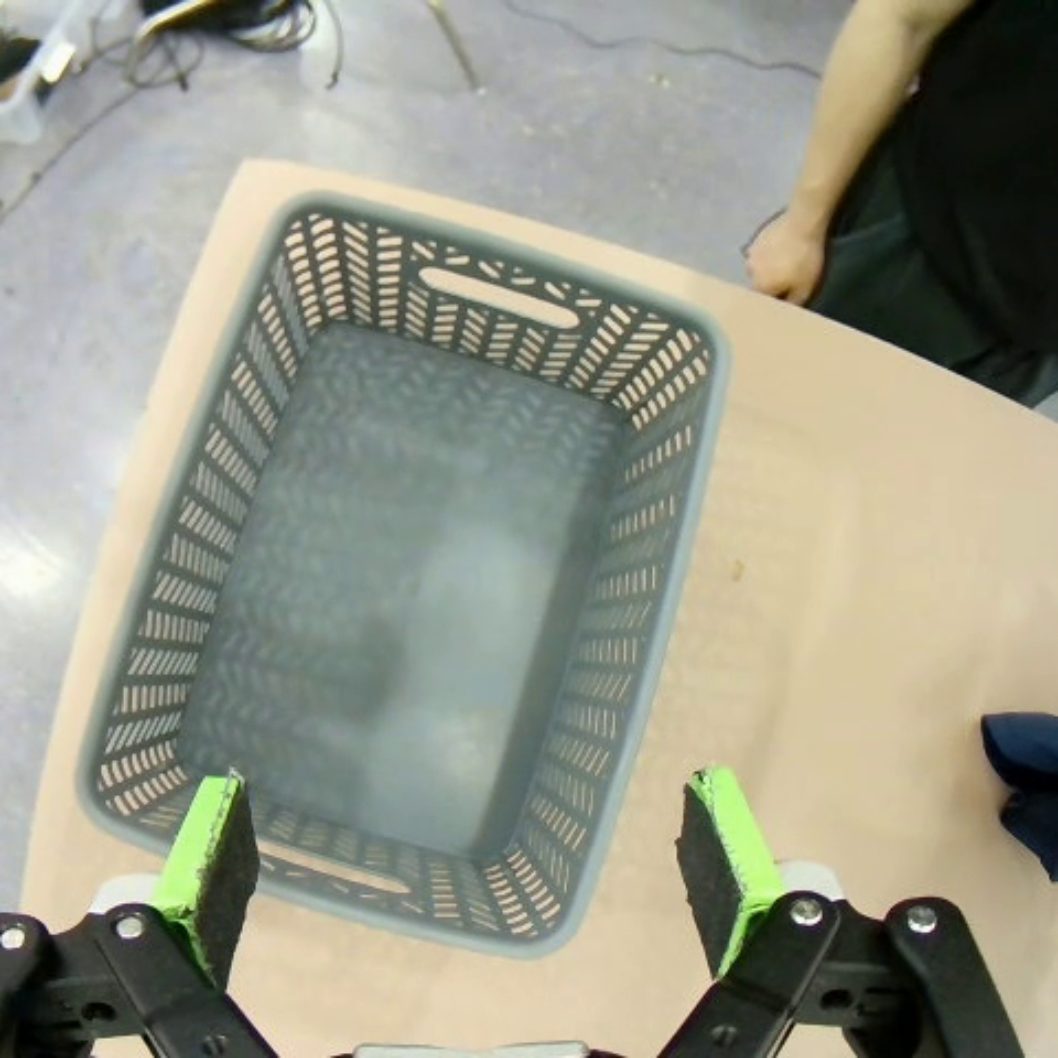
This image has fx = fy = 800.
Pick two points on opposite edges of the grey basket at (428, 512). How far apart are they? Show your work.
Physical span ≈ 22.5 cm
Edges: (168, 497), (661, 654)
Span in pixels = sqrt((661 - 168)^2 + (654 - 497)^2) = 517 px
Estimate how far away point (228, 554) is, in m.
0.44
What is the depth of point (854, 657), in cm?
46.3
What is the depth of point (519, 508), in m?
0.46
